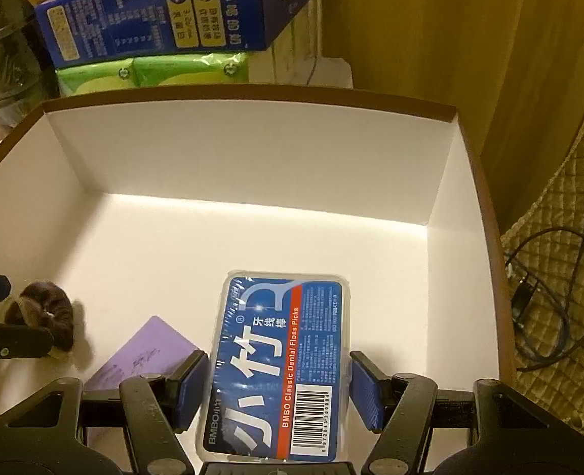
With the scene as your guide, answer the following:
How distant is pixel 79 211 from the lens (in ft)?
1.10

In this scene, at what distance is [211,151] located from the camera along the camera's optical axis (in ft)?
0.93

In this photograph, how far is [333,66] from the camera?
1.651 ft

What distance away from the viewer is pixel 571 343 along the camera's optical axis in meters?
0.46

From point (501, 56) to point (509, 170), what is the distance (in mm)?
247

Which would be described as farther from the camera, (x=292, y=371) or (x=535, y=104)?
(x=535, y=104)

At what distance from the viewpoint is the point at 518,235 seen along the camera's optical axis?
2.086 ft

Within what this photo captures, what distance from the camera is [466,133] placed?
210 mm

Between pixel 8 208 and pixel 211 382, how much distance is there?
0.25 m

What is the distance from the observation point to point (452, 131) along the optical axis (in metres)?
0.23

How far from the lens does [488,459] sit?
0.174ft

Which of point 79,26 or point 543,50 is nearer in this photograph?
point 79,26

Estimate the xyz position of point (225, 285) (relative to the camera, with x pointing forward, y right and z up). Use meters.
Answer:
(0.143, -0.026, -0.018)

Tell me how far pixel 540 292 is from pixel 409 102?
52.5 cm

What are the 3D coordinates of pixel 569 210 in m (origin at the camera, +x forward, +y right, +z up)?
(0.497, 0.452, 0.054)

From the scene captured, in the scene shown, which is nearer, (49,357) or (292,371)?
(292,371)

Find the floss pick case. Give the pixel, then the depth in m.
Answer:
[278,367], 0.121 m

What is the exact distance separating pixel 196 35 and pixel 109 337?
28.0 cm
